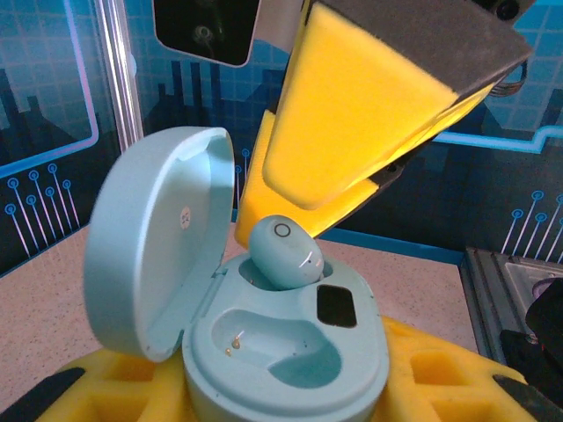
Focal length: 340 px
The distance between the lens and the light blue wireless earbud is 3 inches.
